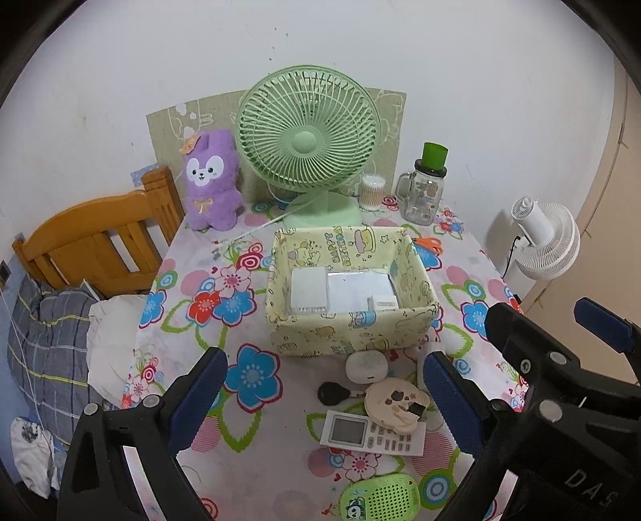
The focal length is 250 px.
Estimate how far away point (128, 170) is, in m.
0.44
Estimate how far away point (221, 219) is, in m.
0.49
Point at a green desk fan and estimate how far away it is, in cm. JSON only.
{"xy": [308, 127], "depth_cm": 28.5}
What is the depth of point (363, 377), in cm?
28.1
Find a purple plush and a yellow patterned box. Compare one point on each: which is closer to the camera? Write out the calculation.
Purple plush: at (214, 199), depth: about 45.9 cm
Yellow patterned box: at (348, 248), depth: about 37.4 cm
Depths: 37.4 < 45.9
Answer: yellow patterned box
